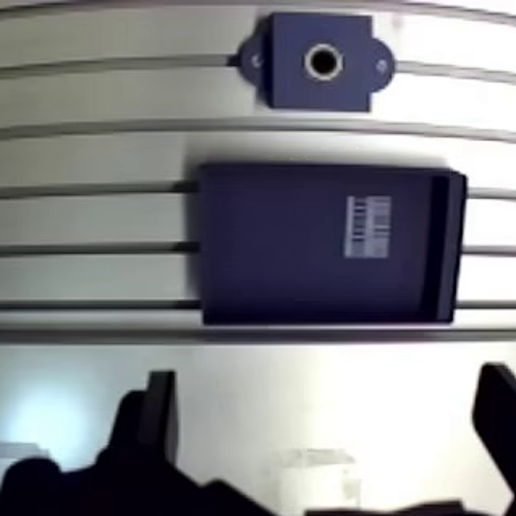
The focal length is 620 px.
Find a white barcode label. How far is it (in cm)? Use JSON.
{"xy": [369, 227], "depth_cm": 48.9}
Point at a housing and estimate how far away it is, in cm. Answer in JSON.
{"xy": [319, 60], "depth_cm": 43.2}
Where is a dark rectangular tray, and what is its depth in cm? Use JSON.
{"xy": [282, 243], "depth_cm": 49.7}
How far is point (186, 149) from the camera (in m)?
0.475
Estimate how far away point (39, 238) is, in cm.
50.2
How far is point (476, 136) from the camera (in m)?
0.472
